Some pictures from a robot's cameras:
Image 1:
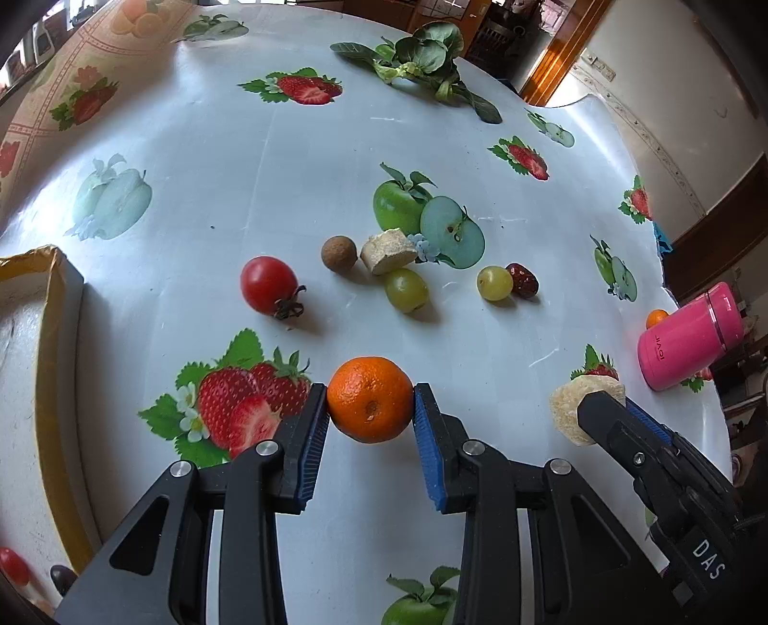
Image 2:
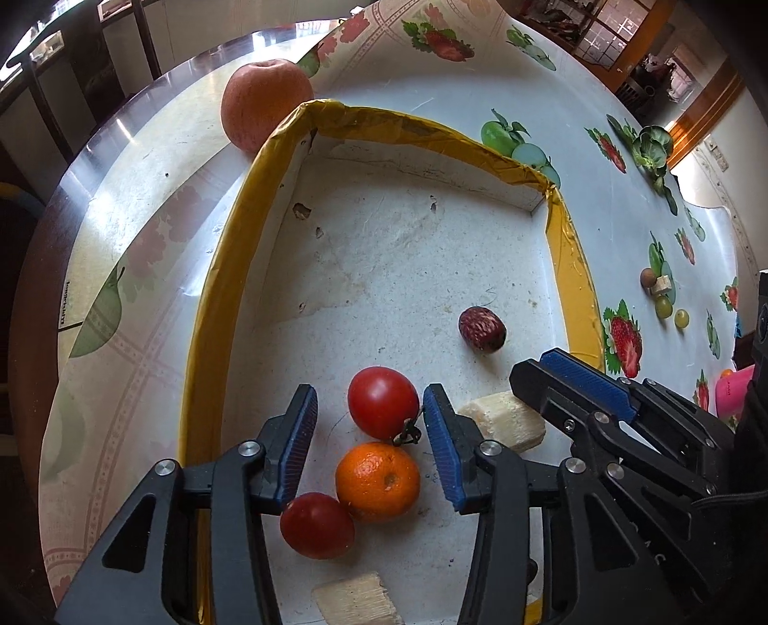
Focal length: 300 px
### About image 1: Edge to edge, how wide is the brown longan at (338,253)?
2.1cm

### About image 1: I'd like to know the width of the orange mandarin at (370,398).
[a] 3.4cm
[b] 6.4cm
[a] 3.4cm

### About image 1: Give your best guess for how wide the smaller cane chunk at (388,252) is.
3.0cm

